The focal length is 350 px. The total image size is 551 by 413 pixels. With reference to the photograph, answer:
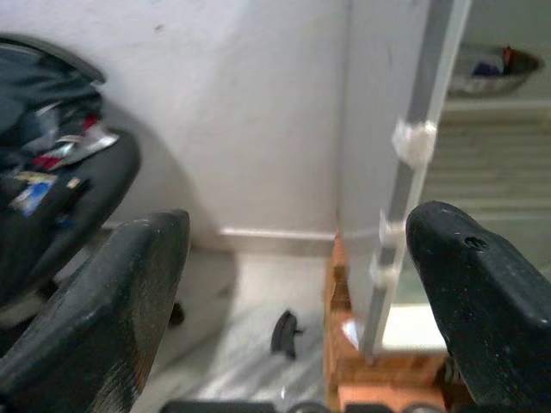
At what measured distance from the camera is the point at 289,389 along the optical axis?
0.816m

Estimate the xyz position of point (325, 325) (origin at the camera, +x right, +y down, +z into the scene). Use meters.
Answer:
(0.122, 0.307, 0.926)

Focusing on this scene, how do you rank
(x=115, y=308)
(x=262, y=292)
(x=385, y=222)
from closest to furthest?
(x=115, y=308)
(x=385, y=222)
(x=262, y=292)

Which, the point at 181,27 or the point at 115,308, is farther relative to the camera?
the point at 181,27

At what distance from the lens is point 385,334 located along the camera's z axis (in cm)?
62.8

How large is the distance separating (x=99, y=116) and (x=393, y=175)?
1.953 feet

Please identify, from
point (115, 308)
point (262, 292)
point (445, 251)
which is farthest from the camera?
point (262, 292)

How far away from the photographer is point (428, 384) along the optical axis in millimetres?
721

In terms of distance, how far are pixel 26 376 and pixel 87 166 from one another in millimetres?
693

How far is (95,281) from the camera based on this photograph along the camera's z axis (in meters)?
0.062

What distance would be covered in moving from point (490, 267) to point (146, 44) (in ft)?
2.785

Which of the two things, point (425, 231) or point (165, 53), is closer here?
point (425, 231)

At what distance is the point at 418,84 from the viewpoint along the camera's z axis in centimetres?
35.0

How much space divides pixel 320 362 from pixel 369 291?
0.370 metres

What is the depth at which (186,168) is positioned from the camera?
3.100 ft

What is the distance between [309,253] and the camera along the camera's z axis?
3.542 ft

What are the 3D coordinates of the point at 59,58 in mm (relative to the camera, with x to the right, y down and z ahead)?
(-439, -302, 705)

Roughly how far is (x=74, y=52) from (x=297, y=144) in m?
0.547

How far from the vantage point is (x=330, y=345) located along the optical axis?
85.3 cm

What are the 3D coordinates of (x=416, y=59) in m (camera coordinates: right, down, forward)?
(0.138, -0.149, 0.352)

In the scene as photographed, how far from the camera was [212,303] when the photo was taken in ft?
3.248

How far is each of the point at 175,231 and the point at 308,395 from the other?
0.835m

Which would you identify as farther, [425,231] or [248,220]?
[248,220]
